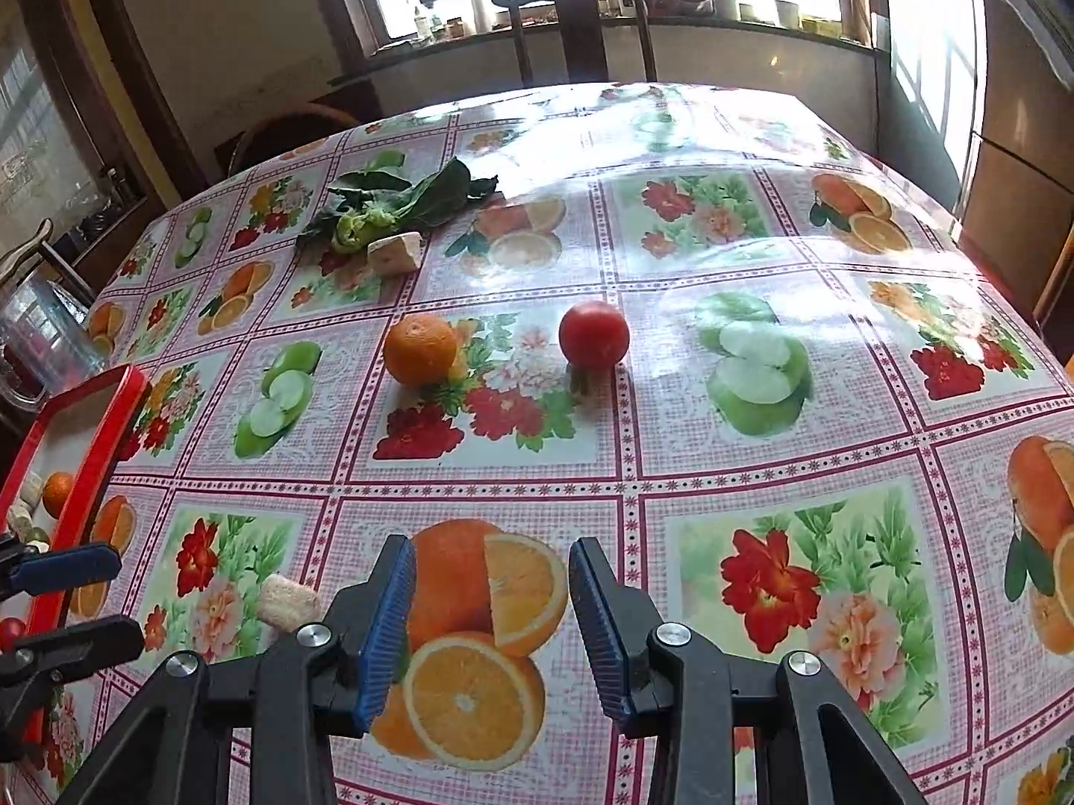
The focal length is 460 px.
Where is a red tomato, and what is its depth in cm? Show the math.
Pixel: (593, 335)
Opposite edges: (558, 336), (630, 336)
Apparent size = 630 - 558 = 72 px
Real size ≈ 3.2 cm
Distance from the camera = focal length * real size / apparent size = 460 * 3.2 / 72 = 20.4 cm
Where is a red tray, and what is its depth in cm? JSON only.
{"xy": [97, 454], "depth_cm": 23.6}
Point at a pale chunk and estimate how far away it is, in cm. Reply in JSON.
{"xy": [287, 601], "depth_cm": 14.5}
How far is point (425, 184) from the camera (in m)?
0.32
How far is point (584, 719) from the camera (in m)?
0.12
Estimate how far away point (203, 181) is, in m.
1.42
